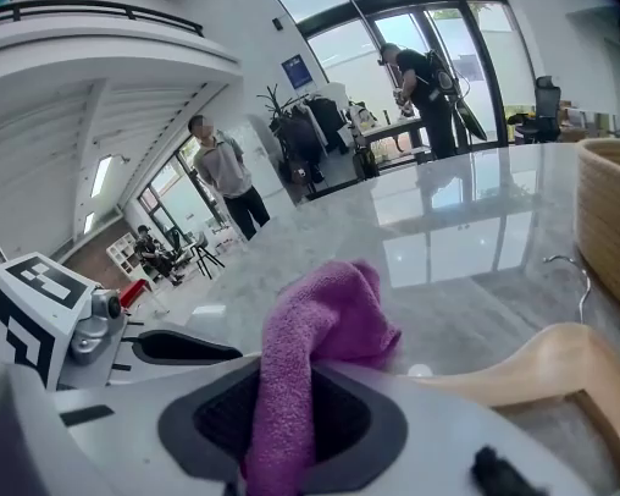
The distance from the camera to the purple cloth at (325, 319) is 94 mm.
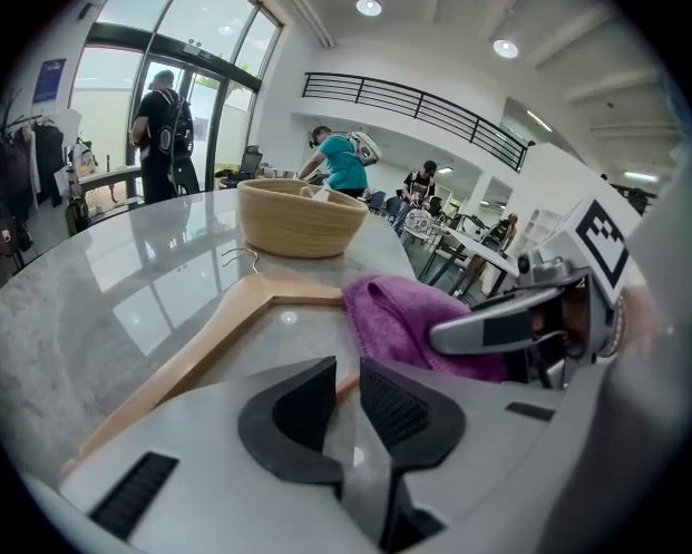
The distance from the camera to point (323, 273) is 242 mm.
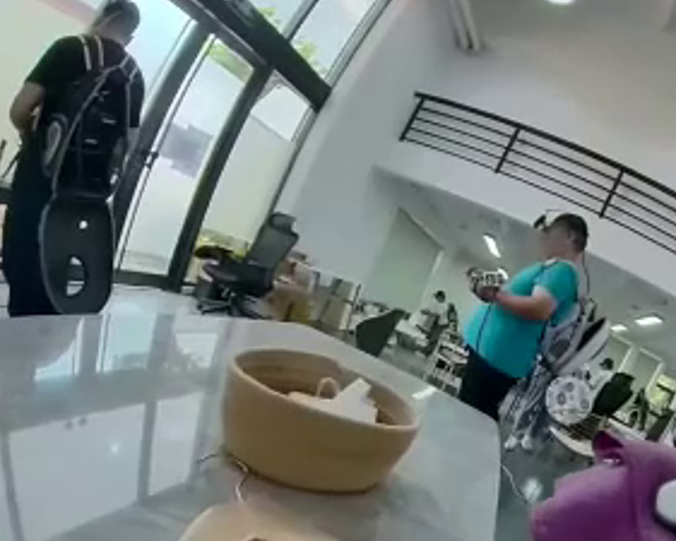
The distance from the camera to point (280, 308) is 4032 mm.
